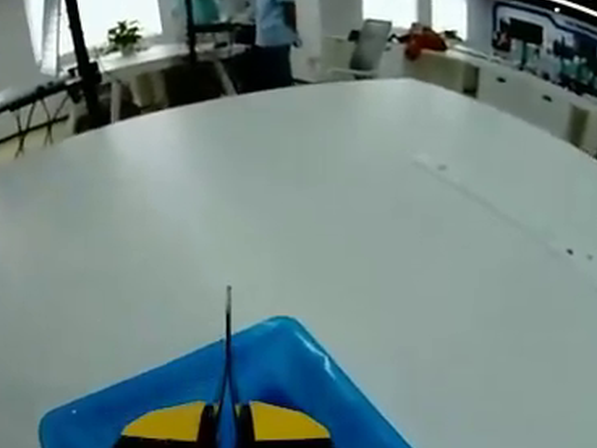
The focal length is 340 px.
[request] At what distance from the camera does the container seen at 322,380 appear in cm? Just the number.
[reply] 12.9
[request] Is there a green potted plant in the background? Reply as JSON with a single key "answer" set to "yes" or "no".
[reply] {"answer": "yes"}
[request] What is the distance between the camera and the point at 148,261 in cm? Just the number.
[reply] 25.3
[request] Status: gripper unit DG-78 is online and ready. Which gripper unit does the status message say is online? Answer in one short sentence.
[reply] The gripper unit that is online is DG-78.
[request] Find the real distance, not the image one, between the point at 201,204 and the container seen at 322,380. Give it in cm. Just the number.
[reply] 23.9
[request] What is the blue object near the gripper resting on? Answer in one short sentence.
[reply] The blue object is resting on the large white table.
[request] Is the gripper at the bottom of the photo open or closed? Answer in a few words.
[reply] It looks closed.
